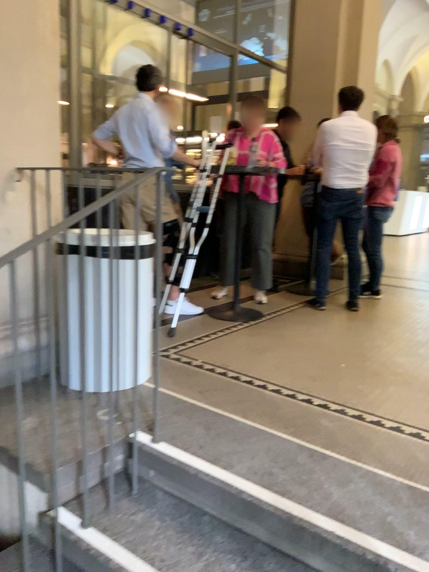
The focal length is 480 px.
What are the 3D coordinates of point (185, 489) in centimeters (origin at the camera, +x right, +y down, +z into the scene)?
(-10, 72, 167)

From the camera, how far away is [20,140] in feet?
7.21

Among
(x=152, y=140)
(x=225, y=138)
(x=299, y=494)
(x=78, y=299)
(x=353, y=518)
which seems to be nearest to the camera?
(x=353, y=518)

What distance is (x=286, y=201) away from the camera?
4949mm

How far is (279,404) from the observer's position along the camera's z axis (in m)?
2.16

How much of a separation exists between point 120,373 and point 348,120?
275 cm

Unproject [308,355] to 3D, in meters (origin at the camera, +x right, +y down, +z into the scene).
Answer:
(0.55, 0.42, 2.82)

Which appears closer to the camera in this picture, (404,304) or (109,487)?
(109,487)

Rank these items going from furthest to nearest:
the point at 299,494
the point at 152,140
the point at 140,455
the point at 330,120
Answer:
the point at 330,120 → the point at 152,140 → the point at 140,455 → the point at 299,494

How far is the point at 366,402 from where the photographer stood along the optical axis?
87.1 inches

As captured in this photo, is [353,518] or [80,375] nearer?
[353,518]

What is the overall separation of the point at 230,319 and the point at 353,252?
135 centimetres

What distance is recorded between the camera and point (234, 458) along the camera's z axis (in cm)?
170

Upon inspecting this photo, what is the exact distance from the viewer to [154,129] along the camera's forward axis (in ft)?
11.0

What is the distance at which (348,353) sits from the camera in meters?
2.89

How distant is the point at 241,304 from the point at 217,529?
8.28 ft

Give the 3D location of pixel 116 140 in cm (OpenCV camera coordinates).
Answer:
(-73, -106, 353)

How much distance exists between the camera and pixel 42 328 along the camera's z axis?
2273 millimetres

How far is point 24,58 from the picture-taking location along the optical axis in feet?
7.11

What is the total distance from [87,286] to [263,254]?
7.47ft

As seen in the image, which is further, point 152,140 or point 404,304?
point 404,304

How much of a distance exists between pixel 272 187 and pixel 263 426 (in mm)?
2269

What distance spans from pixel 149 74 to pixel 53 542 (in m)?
3.06
